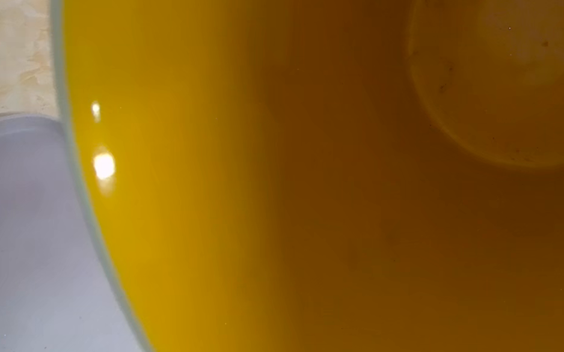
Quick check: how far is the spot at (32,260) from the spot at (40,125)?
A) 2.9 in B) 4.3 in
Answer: B) 4.3 in
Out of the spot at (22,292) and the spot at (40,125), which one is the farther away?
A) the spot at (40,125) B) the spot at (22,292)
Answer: A) the spot at (40,125)
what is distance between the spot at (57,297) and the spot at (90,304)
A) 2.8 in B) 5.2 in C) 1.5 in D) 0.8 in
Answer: D) 0.8 in
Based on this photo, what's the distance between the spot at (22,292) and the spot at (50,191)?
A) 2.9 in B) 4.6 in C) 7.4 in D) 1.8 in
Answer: A) 2.9 in
